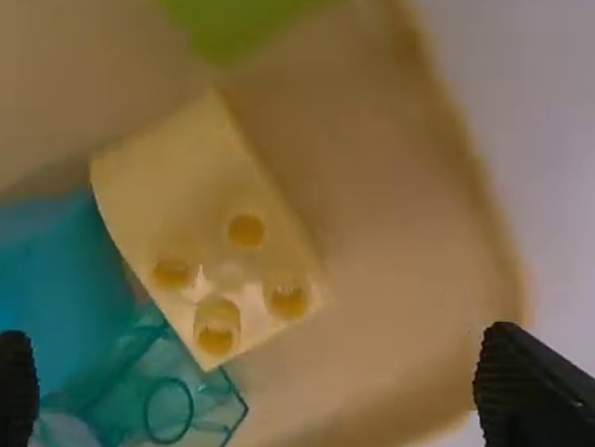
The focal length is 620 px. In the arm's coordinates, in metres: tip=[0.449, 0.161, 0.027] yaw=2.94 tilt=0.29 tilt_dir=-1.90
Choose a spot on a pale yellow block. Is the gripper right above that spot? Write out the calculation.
Pale yellow block: pixel (187, 211)
Where the gripper would land: (252, 283)
Offset right in the picture: about -0.013 m
Offset up in the picture: about 0.015 m
Picture right, in the arm's axes = (cos(yaw), sin(yaw)) = (cos(2.94), sin(2.94)) = (-0.980, 0.200)
Picture up, in the arm's axes = (-sin(yaw), cos(yaw)) = (-0.200, -0.980)
Move = offset right * picture right + offset up * picture up = -0.013 * (-0.980, 0.200) + 0.015 * (-0.200, -0.980) = (0.010, -0.017) m
Target = tip + move = (0.449, 0.161) + (0.010, -0.017) = (0.459, 0.144) m
Length of the move = sqrt(0.010^2 + (-0.017)^2) = 0.01972 m
Lined up (within 0.02 m)? 0.01972 < 0.02, so yes
